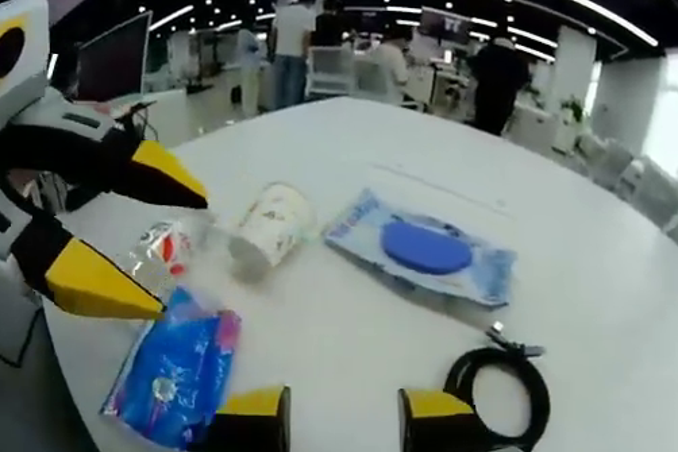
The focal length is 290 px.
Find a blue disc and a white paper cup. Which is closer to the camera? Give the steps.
Blue disc: pixel (426, 250), depth ≈ 30.4 cm
White paper cup: pixel (278, 219), depth ≈ 27.0 cm
Compare the depths: 27.0 < 30.4
Answer: white paper cup
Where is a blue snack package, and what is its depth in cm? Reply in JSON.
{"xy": [168, 390], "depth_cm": 16.9}
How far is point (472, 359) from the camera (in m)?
0.213
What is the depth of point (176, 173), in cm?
11.6
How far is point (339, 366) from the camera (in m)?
0.217
